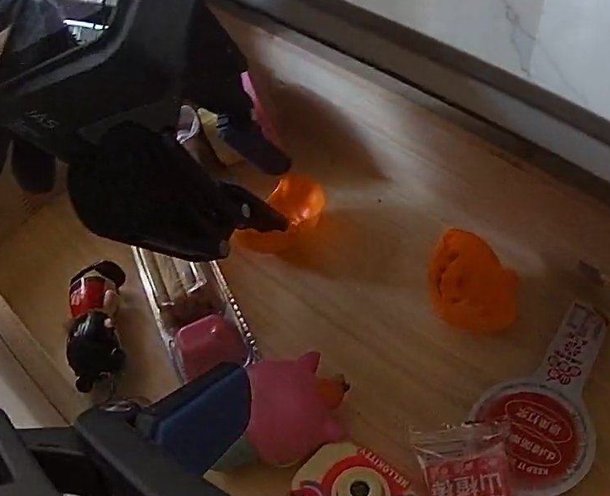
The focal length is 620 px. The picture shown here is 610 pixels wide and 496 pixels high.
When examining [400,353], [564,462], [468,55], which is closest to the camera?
[468,55]

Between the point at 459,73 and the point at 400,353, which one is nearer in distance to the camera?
the point at 459,73

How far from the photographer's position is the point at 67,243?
1.159 ft

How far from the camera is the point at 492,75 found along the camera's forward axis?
0.194 metres

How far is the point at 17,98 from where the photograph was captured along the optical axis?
0.168 metres

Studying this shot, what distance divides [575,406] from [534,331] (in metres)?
0.047

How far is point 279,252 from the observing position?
34.4cm

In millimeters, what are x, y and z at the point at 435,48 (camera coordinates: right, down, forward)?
(44, -70, 204)

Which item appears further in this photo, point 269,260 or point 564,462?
point 269,260

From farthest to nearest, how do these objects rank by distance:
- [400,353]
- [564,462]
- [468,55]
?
[400,353]
[564,462]
[468,55]

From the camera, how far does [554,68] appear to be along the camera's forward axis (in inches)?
7.49

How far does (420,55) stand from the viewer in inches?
8.27

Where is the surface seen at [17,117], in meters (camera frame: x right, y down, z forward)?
(-0.092, -0.039, 0.176)

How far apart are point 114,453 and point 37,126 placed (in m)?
0.136

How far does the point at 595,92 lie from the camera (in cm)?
18.1

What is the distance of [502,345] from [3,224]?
0.298 metres

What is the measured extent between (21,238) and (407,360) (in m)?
0.244

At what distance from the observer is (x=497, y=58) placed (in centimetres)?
19.5

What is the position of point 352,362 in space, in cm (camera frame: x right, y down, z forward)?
(2.2, 5.7, 30.2)

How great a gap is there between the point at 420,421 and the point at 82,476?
0.219 meters

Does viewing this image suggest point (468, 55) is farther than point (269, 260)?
No

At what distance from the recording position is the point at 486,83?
19.7 cm

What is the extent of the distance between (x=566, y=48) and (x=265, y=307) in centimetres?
20.0
